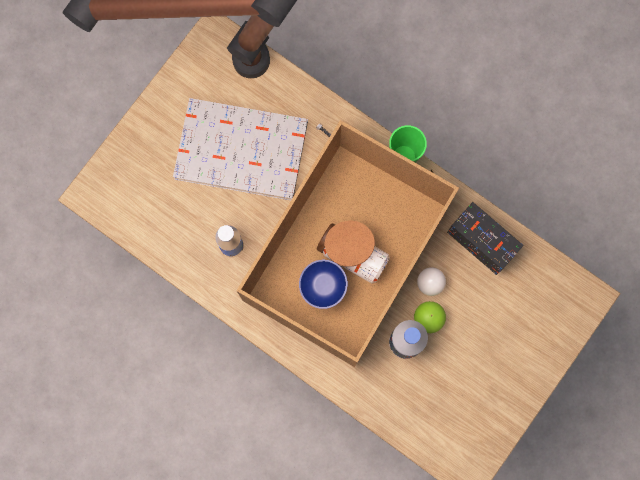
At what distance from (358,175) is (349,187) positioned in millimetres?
31

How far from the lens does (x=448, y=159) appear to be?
3.096 meters

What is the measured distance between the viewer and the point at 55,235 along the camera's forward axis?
3063 mm

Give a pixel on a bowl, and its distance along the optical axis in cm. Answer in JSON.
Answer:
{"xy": [323, 284], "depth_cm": 221.2}

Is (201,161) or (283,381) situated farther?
(283,381)

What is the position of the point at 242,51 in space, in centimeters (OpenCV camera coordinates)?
(-15.1, -36.7, 220.6)

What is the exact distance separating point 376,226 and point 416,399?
0.355 m

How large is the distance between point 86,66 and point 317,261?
49.51 inches

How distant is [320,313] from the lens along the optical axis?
2.259 meters

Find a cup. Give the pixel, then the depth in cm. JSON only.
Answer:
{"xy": [408, 142], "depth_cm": 229.0}

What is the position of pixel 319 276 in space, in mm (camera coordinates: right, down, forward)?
(-1, 71, 2215)

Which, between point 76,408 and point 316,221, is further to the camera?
point 76,408

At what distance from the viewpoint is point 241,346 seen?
301.3 cm

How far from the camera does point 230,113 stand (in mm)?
2306

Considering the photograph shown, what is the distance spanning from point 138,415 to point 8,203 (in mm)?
679

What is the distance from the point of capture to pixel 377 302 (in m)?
2.262

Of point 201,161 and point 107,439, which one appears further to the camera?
point 107,439

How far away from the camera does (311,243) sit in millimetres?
2283

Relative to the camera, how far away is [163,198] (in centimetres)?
230.2
